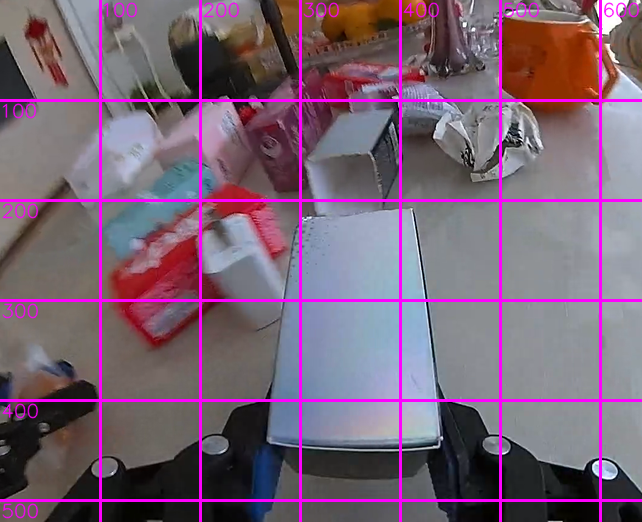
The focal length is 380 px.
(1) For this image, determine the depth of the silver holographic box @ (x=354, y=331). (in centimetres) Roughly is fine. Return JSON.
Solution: {"result_cm": 9}
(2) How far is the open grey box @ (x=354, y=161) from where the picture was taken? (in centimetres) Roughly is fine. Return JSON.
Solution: {"result_cm": 20}
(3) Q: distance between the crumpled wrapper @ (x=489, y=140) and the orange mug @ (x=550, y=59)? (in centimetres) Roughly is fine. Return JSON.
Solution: {"result_cm": 12}
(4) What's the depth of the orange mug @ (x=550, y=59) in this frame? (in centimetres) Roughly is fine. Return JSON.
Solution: {"result_cm": 21}
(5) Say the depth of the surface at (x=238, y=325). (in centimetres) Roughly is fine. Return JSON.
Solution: {"result_cm": 19}
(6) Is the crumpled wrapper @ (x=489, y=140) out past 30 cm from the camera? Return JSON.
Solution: {"result": false}
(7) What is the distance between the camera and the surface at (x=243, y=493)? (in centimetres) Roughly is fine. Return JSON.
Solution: {"result_cm": 6}
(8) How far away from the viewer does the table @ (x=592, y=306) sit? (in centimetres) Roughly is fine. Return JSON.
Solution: {"result_cm": 13}
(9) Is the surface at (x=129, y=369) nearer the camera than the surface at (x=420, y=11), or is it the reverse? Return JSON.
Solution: {"result": "surface at (x=129, y=369)"}
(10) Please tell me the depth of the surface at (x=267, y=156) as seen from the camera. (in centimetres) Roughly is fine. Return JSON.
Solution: {"result_cm": 25}
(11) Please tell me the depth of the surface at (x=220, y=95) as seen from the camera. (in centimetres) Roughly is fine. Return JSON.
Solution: {"result_cm": 51}
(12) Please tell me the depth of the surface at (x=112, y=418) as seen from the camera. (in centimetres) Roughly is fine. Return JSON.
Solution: {"result_cm": 17}
